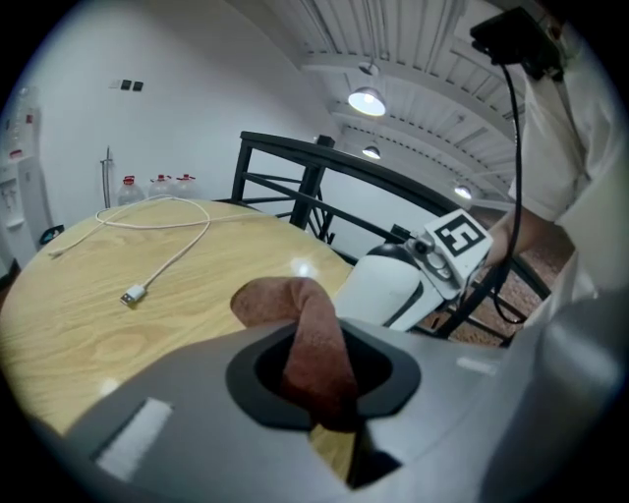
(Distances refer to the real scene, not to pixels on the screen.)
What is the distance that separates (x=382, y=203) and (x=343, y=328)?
3.88 m

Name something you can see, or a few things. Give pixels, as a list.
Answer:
- cloth (300, 306)

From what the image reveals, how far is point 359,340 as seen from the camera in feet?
0.24

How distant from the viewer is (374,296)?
12.2cm

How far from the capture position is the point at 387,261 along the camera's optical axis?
0.12m

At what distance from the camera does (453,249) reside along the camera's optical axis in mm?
134

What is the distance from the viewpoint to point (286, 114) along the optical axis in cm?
188.9

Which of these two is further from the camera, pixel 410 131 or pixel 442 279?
pixel 410 131

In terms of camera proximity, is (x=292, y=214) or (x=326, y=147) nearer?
(x=326, y=147)

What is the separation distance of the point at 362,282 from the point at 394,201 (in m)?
3.89

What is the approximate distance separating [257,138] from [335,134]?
3.98m

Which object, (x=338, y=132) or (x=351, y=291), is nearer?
(x=351, y=291)

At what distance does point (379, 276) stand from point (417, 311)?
79mm

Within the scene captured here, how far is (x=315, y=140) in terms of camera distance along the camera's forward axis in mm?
1274

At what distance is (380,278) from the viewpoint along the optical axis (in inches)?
4.73

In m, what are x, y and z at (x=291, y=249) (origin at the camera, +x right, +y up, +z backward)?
(-0.047, -0.009, -0.281)

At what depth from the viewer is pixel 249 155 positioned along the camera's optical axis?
65.2 cm

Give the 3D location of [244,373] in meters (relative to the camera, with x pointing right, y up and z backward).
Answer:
(-0.028, -0.051, -0.044)
